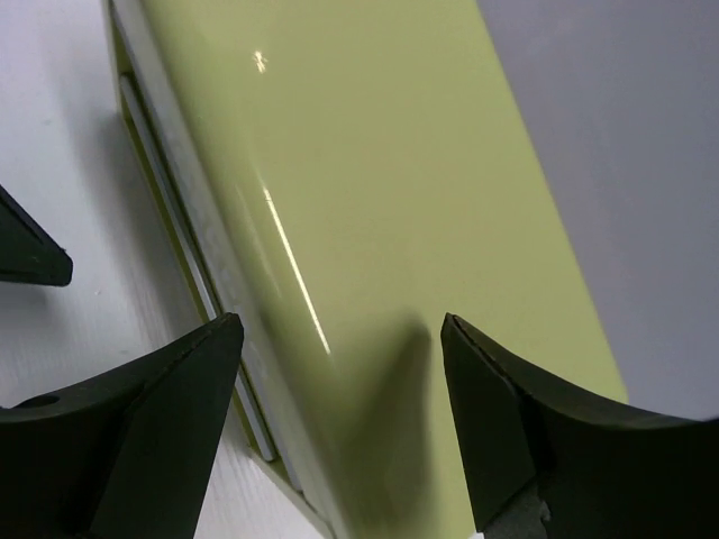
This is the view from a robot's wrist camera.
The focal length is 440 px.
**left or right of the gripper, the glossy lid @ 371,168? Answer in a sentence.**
Relative to the end effector, the glossy lid @ 371,168 falls on the right.

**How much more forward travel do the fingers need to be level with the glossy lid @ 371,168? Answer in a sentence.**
In the pointing direction, the distance still to close between the jaws and the glossy lid @ 371,168 is 5.1 centimetres.

